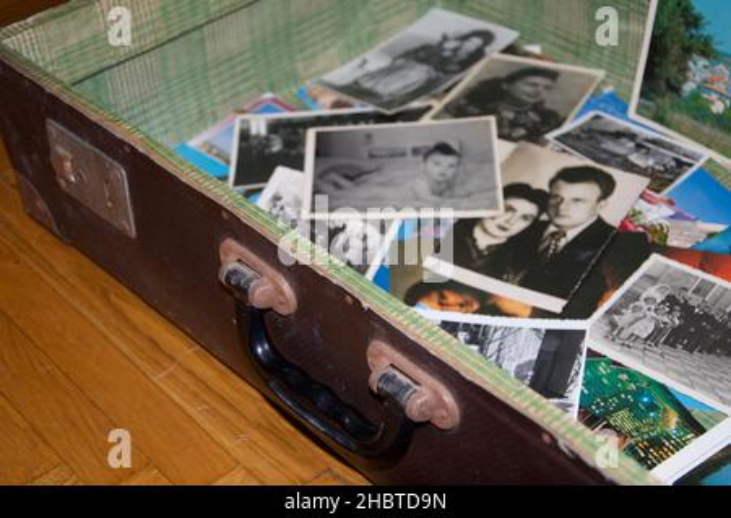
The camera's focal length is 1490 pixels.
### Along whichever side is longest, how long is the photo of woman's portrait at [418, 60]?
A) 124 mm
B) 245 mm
A) 124 mm

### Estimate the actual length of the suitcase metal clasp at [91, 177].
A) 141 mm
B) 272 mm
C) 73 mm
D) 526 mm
C) 73 mm

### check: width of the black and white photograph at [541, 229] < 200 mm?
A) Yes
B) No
A) Yes

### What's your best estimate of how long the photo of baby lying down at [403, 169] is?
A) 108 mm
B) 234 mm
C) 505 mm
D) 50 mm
A) 108 mm

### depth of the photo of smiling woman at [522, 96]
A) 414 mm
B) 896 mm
B) 896 mm

